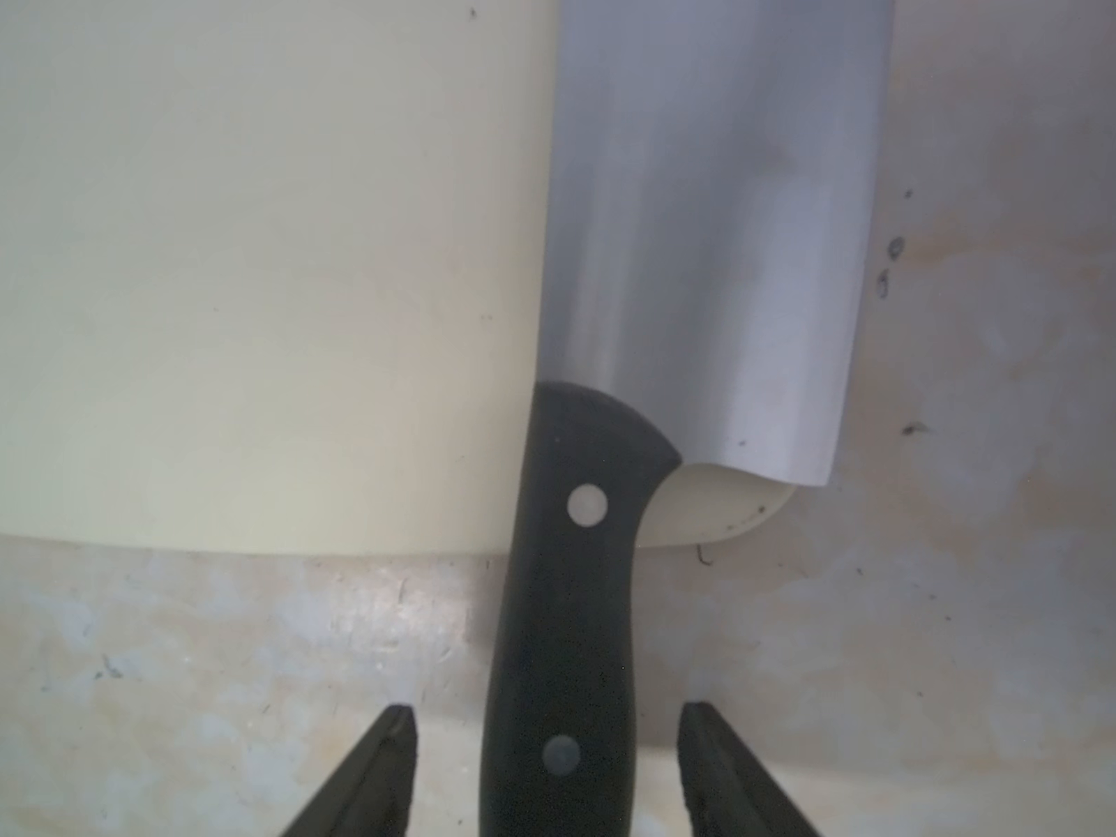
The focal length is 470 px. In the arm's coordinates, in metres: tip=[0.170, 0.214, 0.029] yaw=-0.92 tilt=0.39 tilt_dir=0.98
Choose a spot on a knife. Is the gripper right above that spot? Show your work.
Knife: pixel (702, 239)
Spot straight below the gripper: (550, 699)
Gap right in the picture ≈ 0.028 m
Gap up in the picture ≈ 0.086 m
Picture right, in the arm's axes = (cos(yaw), sin(yaw)) = (cos(-0.92), sin(-0.92)) = (0.606, -0.796)
Picture up, in the arm's axes = (-sin(yaw), cos(yaw)) = (0.796, 0.606)
Move = gap right · picture right + gap up · picture up = 0.028 · (0.606, -0.796) + 0.086 · (0.796, 0.606) = (0.085, 0.030) m
Target = tip + move = (0.170, 0.214) + (0.085, 0.030) = (0.255, 0.244) m
Distance to move = √(0.085² + 0.030²) = 0.090 m
Lined up (within 0.02 m)? 0.090 ≥ 0.02, so no
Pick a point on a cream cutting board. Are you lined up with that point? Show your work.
Cream cutting board: pixel (210, 290)
Spot straight below the gripper: (550, 699)
Gap right in the picture ≈ -0.083 m
Gap up in the picture ≈ 0.079 m
Picture right, in the arm's axes = (cos(yaw), sin(yaw)) = (cos(-0.92), sin(-0.92)) = (0.606, -0.796)
Picture up, in the arm's axes = (-sin(yaw), cos(yaw)) = (0.796, 0.606)
Move = gap right · picture right + gap up · picture up = -0.083 · (0.606, -0.796) + 0.079 · (0.796, 0.606) = (0.013, 0.114) m
Target = tip + move = (0.170, 0.214) + (0.013, 0.114) = (0.183, 0.328) m
Distance to move = √(0.013² + 0.114²) = 0.115 m
Lined up (within 0.02 m)? 0.115 ≥ 0.02, so no
